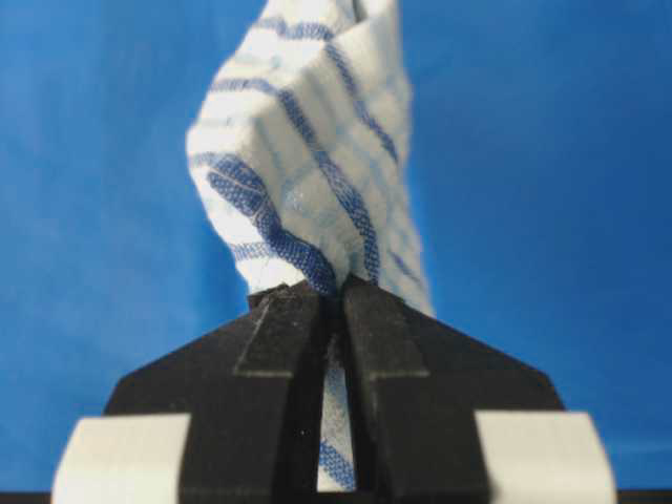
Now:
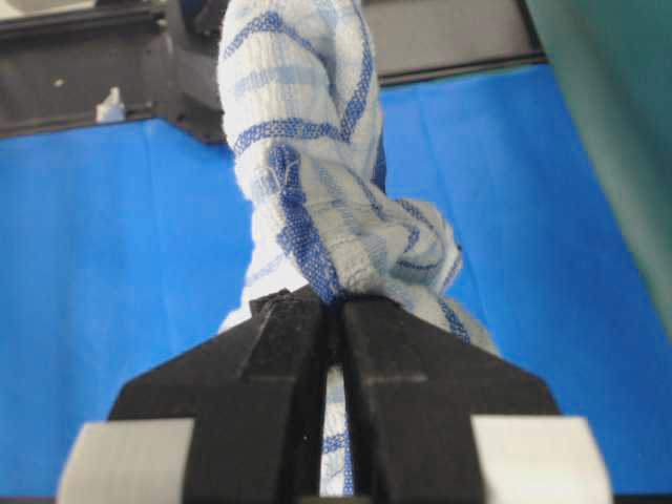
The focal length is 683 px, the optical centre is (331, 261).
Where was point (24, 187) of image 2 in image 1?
out of view
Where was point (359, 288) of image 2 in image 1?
moved
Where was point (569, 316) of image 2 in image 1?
out of view
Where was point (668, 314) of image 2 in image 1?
out of view
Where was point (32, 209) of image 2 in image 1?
out of view
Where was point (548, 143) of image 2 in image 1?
out of view
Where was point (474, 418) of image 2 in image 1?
on the gripper
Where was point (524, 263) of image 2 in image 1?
out of view
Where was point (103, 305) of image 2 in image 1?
[148, 42]
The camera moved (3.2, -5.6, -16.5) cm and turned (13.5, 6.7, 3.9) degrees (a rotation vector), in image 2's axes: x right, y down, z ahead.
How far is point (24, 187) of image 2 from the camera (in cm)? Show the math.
Match in image 1: out of view, so can't triangulate
Depth ≈ 58.2 cm
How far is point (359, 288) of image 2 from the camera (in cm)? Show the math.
Match in image 1: it moved, so can't triangulate
Depth ≈ 12.7 cm
